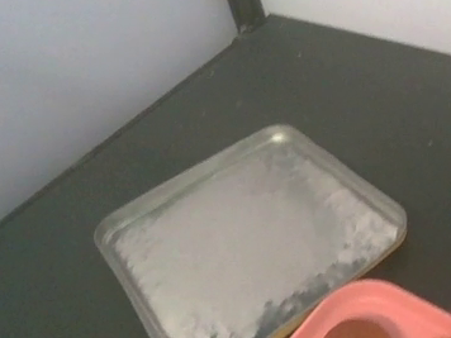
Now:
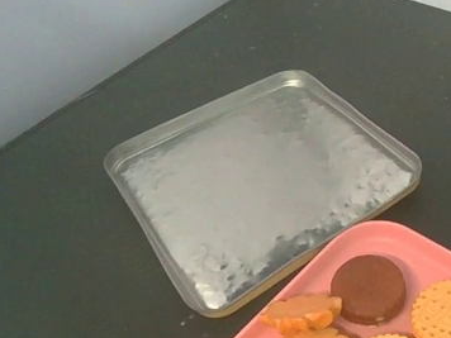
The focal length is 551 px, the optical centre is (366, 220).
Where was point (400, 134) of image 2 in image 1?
[386, 185]
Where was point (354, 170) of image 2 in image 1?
[340, 227]
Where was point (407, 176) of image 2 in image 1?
[393, 230]
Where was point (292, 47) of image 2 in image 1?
[276, 100]
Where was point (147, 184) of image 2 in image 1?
[137, 254]
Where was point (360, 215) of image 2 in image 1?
[347, 275]
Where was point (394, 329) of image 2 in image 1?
out of view
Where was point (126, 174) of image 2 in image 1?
[116, 245]
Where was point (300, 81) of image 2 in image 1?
[285, 136]
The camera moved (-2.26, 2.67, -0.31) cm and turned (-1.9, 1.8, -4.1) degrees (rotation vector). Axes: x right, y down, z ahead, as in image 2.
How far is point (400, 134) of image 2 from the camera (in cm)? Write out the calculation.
Same point in image 1: (386, 185)
Lens distortion: small
With the camera's turn undone = (386, 185) rotated by (1.9, -1.8, 4.1) degrees = (372, 168)
Parallax in y = 168 - 134 = 34 px
Pixels from centre = 168 - 220 = -52 px
Depth = (focal length · move down - pixels from centre · move ahead) / parallax = (551 · 2.67 - (-52) · (-0.31)) / 34 = (1471.17 - 16.12) / 34 = 1455.05 / 34 = 42.8 cm
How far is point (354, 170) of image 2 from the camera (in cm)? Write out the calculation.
Same point in image 1: (340, 227)
Lens distortion: small
With the camera's turn undone = (340, 227) rotated by (1.9, -1.8, 4.1) degrees = (323, 206)
Parallax in y = 206 - 170 = 36 px
Pixels from centre = 206 - 220 = -14 px
Depth = (focal length · move down - pixels from centre · move ahead) / parallax = (551 · 2.67 - (-14) · (-0.31)) / 36 = (1471.17 - 4.34) / 36 = 1466.83 / 36 = 40.7 cm
